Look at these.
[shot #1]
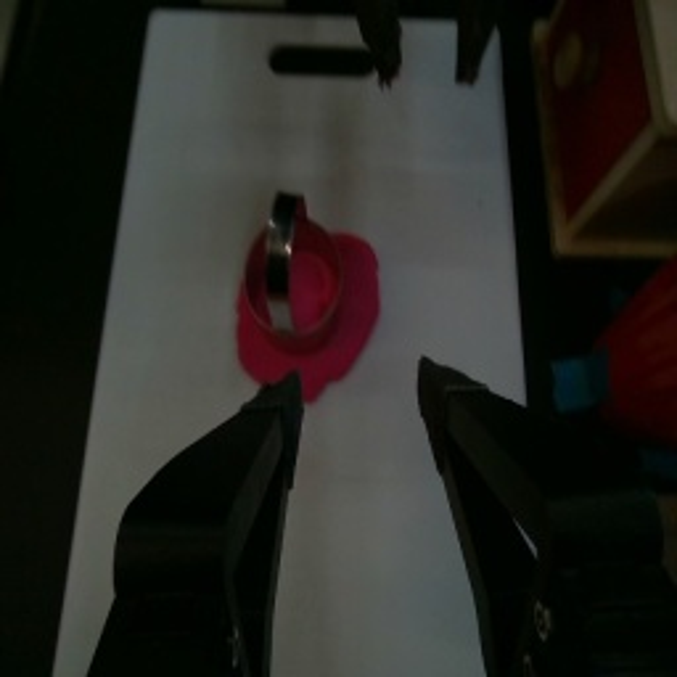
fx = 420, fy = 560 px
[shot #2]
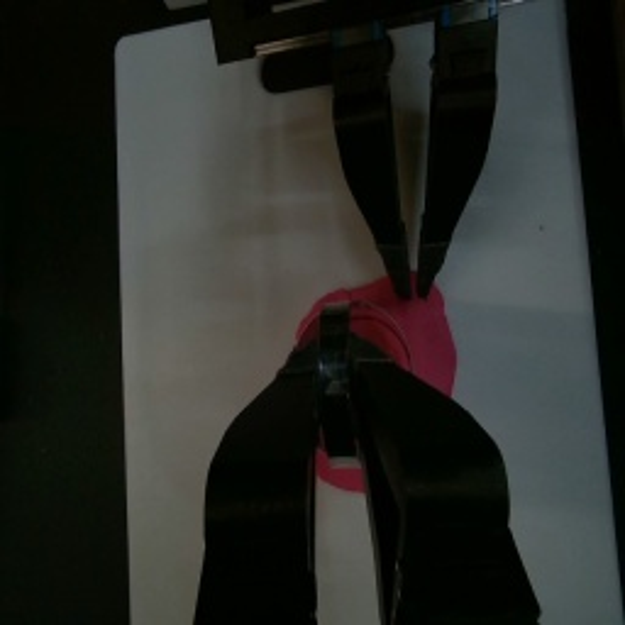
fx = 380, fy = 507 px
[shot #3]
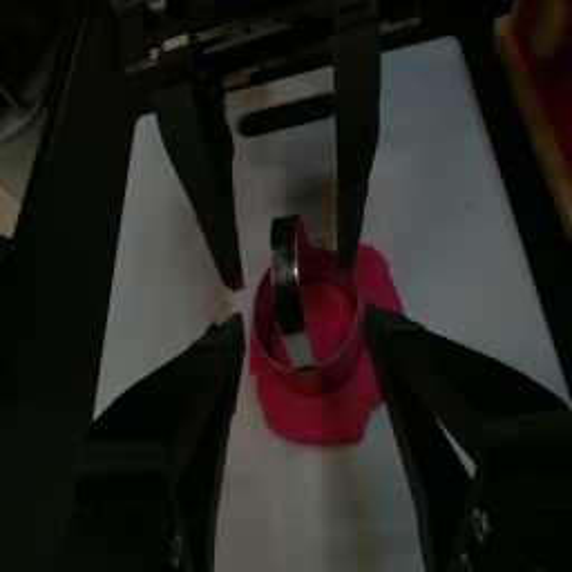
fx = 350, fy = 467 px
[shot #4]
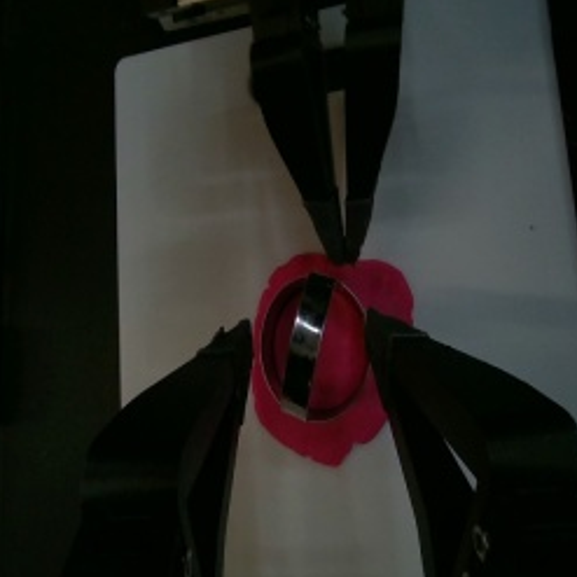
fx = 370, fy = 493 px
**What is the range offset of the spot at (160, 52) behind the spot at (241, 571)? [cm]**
4.5cm

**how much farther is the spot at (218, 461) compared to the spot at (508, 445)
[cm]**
4.0cm

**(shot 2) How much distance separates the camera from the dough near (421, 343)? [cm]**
21.1cm

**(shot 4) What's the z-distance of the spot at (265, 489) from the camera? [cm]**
21.6cm

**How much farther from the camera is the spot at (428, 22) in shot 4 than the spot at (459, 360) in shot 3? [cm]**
13.6cm

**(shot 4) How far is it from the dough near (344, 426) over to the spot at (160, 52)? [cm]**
22.7cm

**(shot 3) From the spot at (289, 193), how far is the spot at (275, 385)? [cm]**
10.9cm

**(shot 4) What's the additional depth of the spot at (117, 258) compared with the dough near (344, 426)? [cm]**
4.2cm

